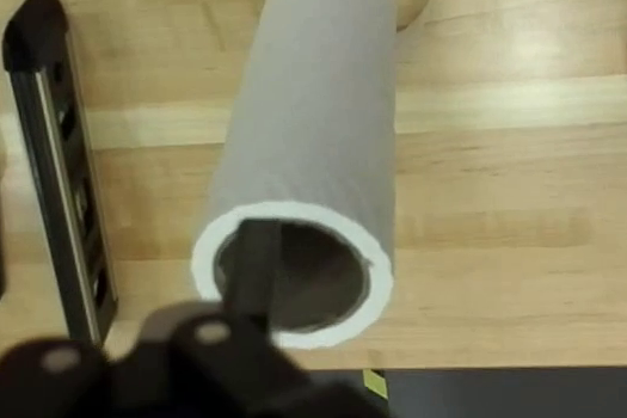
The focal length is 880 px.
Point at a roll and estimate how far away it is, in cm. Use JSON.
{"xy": [306, 165], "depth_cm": 22.1}
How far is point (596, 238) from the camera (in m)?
0.468
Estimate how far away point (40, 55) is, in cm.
38.5
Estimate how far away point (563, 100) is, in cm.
42.2
